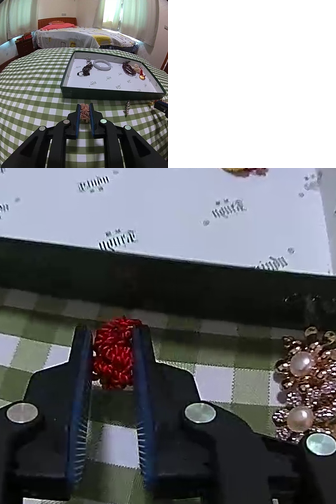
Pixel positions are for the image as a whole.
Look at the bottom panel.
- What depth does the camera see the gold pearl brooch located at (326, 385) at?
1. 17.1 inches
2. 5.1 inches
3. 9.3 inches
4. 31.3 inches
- 2
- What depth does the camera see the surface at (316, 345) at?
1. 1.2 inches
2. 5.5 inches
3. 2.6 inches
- 2
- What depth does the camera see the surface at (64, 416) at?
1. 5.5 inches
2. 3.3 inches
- 2
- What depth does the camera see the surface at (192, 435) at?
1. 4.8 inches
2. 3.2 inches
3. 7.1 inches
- 2
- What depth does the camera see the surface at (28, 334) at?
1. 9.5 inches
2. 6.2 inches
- 2
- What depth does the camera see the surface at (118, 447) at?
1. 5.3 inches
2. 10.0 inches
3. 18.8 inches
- 1
